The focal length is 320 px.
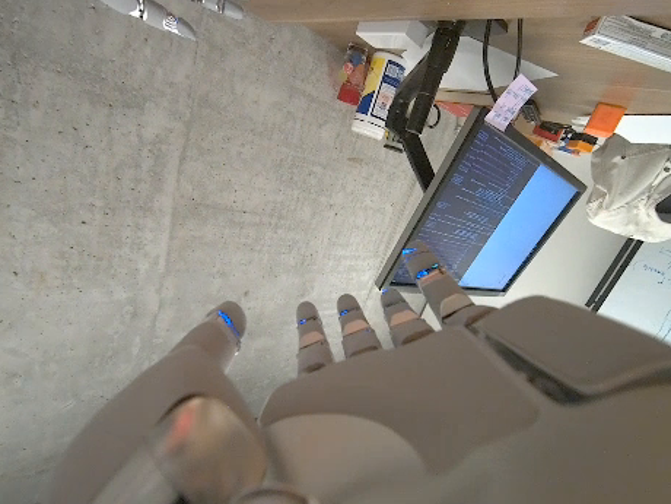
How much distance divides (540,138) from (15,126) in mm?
1705

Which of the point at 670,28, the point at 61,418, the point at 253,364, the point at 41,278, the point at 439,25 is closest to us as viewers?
the point at 670,28

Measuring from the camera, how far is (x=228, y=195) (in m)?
1.02

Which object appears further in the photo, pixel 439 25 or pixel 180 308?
pixel 180 308

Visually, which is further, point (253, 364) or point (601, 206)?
point (253, 364)

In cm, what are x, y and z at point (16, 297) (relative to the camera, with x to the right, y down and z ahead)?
(-79.3, 10.3, 72.0)

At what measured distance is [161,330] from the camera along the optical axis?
3.340 feet

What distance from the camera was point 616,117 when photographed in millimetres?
841

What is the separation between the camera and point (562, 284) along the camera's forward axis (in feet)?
6.34

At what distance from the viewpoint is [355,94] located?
43.91 inches

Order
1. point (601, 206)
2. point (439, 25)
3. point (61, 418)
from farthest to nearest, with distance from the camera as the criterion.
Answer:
point (601, 206) → point (61, 418) → point (439, 25)

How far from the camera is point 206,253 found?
1039 mm

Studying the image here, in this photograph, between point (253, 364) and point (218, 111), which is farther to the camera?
point (253, 364)

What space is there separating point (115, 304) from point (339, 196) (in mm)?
889

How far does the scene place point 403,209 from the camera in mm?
1718

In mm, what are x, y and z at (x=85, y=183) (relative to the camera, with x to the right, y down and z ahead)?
(-622, -157, 750)

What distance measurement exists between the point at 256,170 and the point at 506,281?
33.91 inches

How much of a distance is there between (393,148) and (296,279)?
615 millimetres

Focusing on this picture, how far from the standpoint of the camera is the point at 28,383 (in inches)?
31.22

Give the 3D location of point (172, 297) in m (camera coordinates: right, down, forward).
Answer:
(-0.538, 0.137, 1.008)

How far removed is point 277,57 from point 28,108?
0.64m

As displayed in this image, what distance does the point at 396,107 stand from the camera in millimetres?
875

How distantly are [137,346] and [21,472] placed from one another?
46.3cm
